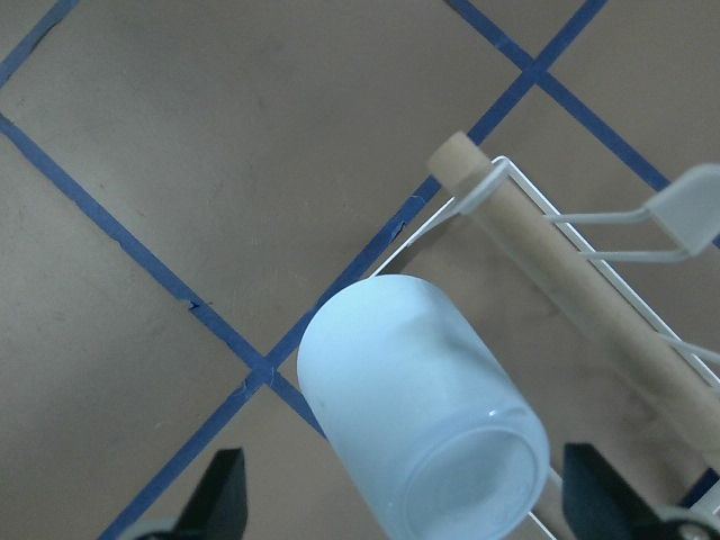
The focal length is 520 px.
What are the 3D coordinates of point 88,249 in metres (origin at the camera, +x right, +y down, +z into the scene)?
(-0.163, -0.013, 0.311)

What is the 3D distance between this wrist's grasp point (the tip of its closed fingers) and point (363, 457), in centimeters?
1.2

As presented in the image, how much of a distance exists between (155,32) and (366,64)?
0.13 meters

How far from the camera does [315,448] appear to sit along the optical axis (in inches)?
12.06

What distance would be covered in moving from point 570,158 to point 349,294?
180 millimetres

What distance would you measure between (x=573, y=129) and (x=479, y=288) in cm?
10.9

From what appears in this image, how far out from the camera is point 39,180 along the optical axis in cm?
31.2

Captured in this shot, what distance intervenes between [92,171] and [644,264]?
1.086 feet

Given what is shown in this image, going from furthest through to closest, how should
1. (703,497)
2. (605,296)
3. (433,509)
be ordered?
(703,497)
(433,509)
(605,296)

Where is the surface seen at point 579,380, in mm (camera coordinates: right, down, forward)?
(128, 64, 305)

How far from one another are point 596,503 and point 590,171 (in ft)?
0.75

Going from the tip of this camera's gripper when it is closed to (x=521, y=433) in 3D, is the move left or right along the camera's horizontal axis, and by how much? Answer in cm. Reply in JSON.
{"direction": "right", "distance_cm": 3.5}

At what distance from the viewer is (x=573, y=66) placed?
0.31 m

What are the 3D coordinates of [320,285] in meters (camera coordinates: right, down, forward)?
(-0.024, 0.008, 0.308)

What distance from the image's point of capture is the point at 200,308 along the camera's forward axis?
1.014ft

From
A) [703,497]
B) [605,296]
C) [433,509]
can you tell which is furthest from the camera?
[703,497]

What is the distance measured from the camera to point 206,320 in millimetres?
308

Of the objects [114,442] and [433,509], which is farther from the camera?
[114,442]

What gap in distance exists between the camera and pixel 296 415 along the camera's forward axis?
307mm

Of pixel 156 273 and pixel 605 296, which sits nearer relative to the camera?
pixel 605 296

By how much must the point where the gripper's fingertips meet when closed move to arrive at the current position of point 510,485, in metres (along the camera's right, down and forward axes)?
(0.034, 0.008, 0.001)

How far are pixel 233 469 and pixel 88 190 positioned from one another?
0.794 ft

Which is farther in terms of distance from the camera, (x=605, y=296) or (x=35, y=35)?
(x=35, y=35)

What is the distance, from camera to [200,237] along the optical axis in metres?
0.31

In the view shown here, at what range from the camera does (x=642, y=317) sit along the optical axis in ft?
1.00

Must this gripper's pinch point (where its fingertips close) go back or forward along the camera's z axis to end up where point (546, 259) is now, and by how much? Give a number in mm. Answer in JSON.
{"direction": "back", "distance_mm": 25}

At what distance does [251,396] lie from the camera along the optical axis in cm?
30.8
